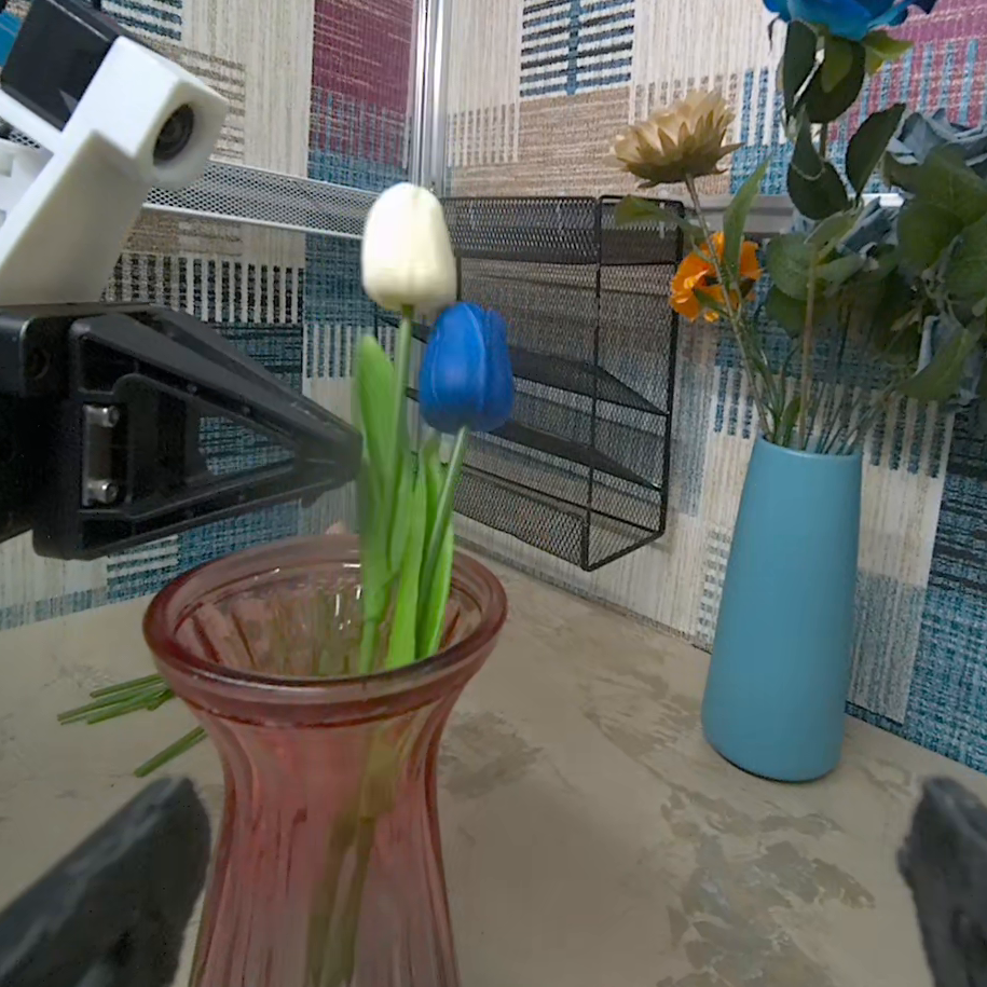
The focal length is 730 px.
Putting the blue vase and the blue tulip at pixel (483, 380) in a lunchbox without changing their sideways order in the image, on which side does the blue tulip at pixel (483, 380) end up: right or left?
left
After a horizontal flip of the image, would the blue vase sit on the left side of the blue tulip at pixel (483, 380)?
yes
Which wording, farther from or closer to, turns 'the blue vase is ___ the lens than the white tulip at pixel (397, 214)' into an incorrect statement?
closer to
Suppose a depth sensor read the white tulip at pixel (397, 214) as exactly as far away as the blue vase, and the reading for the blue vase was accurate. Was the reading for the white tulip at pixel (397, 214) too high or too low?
too high
